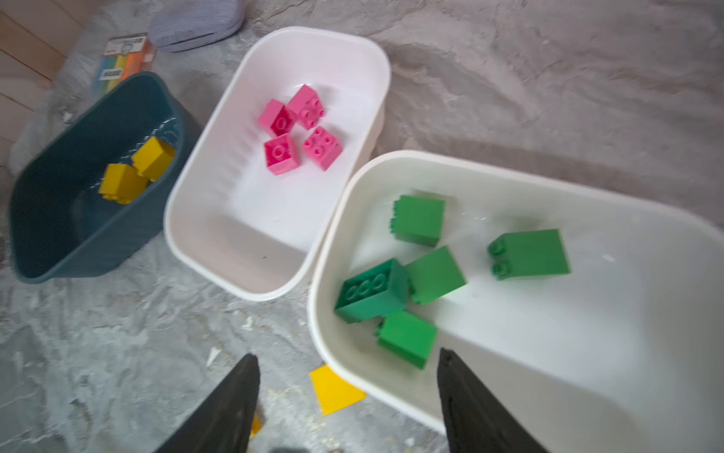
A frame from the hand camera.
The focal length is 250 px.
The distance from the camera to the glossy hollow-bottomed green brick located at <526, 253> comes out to 191 mm.
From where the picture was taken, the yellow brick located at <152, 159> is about 311 mm away.
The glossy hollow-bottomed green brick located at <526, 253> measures 32 mm across.
